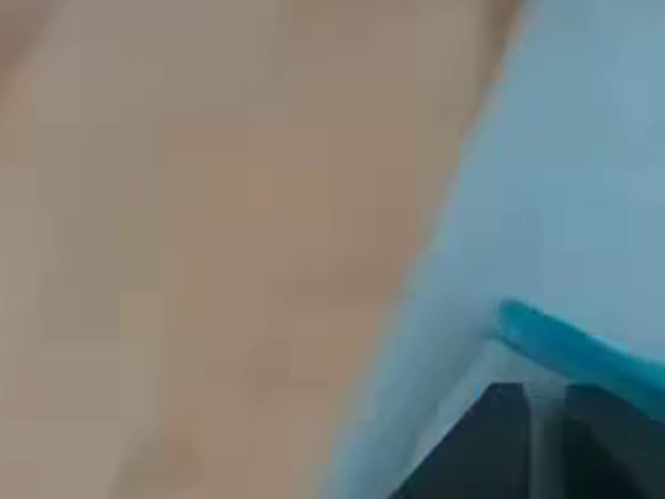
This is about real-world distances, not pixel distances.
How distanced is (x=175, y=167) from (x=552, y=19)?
8.1 cm

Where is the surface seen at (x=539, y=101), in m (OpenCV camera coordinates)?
(0.039, -0.028, 0.158)

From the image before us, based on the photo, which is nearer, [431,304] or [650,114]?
[431,304]

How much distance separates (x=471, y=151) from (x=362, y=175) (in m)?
0.020

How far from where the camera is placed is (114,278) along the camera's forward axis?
0.141 metres

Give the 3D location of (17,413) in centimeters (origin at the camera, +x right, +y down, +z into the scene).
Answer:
(-4.3, 2.3, 12.7)

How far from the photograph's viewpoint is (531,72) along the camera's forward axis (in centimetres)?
16.4

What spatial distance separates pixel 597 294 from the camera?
13.1 centimetres

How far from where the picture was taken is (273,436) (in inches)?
4.75

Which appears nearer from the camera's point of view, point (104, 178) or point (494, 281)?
point (494, 281)

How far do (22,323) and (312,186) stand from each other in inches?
1.97

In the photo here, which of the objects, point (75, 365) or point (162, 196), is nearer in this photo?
point (75, 365)

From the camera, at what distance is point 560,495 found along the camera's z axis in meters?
0.105

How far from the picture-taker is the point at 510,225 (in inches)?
5.55

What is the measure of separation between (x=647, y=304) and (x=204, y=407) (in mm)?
69

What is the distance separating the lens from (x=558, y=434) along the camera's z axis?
11.3cm

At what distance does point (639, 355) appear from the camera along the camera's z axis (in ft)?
0.407

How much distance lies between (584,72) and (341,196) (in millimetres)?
56

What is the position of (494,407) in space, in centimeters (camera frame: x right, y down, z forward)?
(1.8, 1.8, 9.3)

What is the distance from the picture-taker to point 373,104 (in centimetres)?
16.2

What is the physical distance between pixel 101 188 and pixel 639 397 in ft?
0.313
